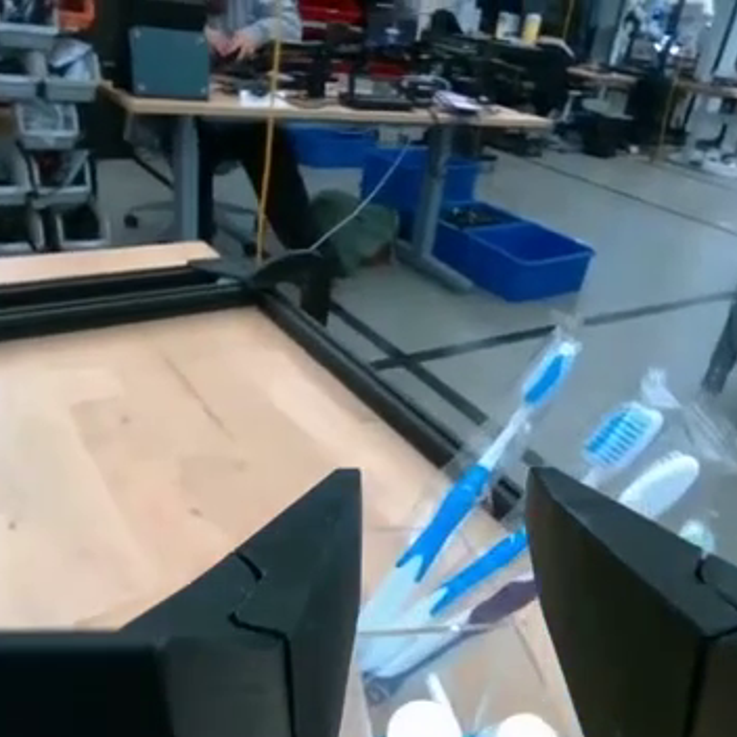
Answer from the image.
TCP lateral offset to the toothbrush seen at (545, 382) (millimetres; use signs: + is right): 55
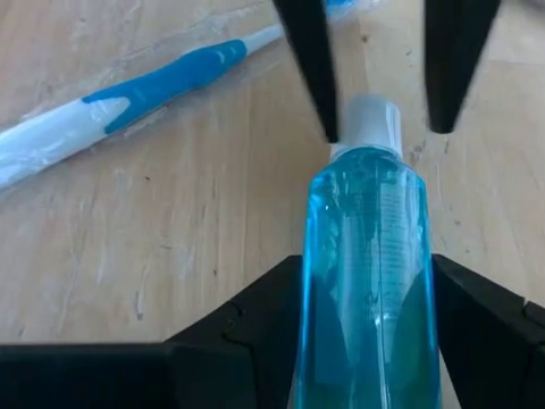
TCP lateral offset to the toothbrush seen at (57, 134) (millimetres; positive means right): -93
